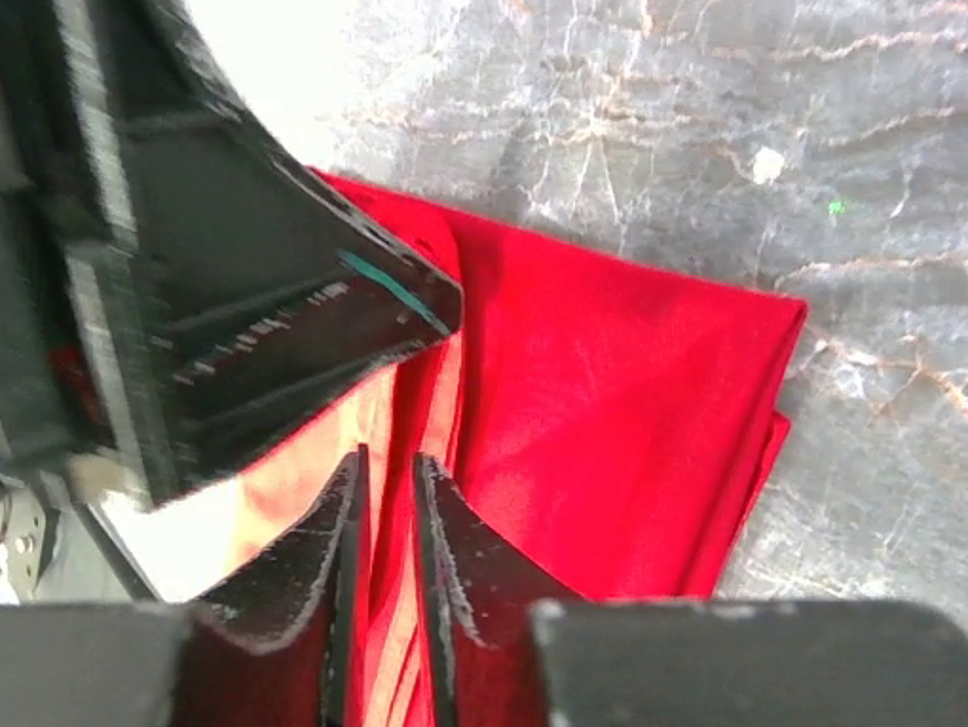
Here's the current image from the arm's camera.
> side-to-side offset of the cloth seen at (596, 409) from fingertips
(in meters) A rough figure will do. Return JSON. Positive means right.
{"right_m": 0.05}
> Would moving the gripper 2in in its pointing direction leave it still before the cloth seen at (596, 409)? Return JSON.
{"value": false}
